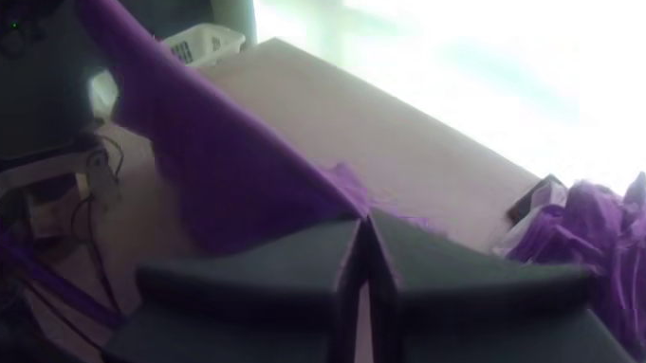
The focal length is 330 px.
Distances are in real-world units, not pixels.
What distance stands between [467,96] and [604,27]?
39.5cm

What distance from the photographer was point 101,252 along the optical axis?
519mm

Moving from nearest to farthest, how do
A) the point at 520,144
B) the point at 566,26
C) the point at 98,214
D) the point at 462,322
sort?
1. the point at 462,322
2. the point at 566,26
3. the point at 98,214
4. the point at 520,144

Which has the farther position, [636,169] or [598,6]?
[636,169]

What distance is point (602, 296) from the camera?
247 millimetres

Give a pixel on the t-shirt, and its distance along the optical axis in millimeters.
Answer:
(215, 143), 133 millimeters

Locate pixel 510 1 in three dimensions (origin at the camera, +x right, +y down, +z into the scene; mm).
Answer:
(382, -364, 513)

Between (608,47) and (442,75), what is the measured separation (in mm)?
432

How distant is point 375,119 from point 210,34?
2.708ft

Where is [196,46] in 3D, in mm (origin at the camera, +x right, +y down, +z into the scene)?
(-544, -535, 1207)

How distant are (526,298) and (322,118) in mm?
714

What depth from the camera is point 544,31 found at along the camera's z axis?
495 millimetres

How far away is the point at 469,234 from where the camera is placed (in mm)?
518

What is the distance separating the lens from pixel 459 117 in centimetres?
79.4

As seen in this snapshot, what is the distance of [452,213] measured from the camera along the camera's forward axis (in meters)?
0.549

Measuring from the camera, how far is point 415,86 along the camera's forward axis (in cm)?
84.7

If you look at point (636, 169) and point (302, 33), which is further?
point (302, 33)

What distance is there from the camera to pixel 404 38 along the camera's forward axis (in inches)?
30.76
